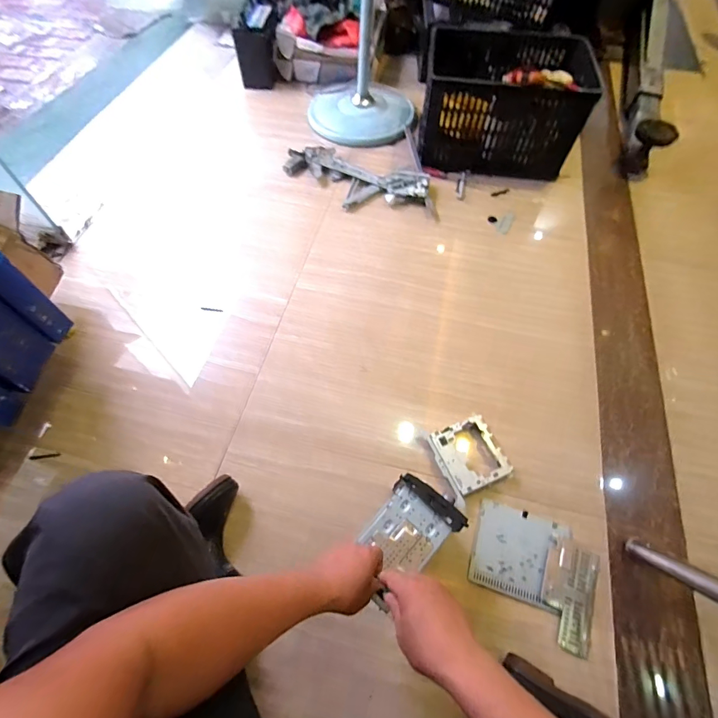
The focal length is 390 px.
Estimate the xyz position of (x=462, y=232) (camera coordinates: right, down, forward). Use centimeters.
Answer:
(32.2, -39.5, 122.0)

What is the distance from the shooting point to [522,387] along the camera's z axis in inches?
36.65

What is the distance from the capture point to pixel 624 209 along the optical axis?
1265 mm

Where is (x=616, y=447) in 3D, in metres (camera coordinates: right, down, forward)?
(0.590, 0.202, 0.895)

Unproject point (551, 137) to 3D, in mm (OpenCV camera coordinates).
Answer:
(592, -679, 1203)

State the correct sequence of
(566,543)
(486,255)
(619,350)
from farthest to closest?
(486,255) > (619,350) > (566,543)

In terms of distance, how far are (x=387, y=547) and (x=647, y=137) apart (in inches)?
57.17

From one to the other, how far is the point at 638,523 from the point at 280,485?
29.13 inches

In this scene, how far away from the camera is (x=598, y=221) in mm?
1246

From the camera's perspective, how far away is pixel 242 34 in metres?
1.47

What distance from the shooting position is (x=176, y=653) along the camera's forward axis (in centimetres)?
30.7

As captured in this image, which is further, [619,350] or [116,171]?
[116,171]

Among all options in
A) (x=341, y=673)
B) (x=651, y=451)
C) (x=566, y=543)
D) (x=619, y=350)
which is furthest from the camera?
(x=619, y=350)

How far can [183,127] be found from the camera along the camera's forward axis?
161.4 cm

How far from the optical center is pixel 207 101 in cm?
170.8

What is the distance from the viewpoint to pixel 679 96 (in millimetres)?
1724

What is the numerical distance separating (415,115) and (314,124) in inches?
15.29

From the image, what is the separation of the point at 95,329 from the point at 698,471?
5.173 ft

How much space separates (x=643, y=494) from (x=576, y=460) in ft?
0.47

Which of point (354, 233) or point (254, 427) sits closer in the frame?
point (254, 427)

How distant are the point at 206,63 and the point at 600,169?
1.75m

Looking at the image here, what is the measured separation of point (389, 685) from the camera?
67.2cm

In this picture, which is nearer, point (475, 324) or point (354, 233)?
point (475, 324)
